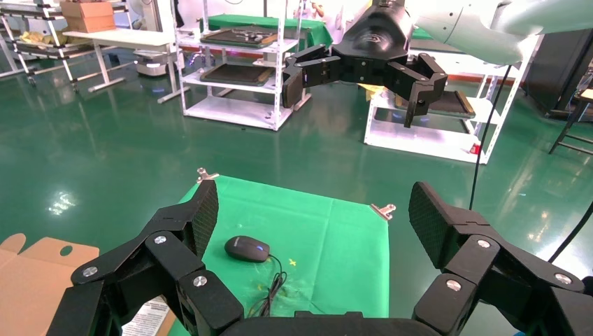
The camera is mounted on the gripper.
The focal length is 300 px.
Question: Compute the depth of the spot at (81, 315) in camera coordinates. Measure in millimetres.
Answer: 77 millimetres

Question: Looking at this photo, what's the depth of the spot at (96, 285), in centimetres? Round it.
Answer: 9 centimetres

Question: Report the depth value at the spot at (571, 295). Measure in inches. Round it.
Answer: 3 inches

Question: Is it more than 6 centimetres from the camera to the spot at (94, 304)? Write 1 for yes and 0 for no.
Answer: 1

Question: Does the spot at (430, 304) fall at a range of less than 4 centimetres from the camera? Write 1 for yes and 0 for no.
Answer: 0

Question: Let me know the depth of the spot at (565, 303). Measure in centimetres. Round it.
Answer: 8 centimetres

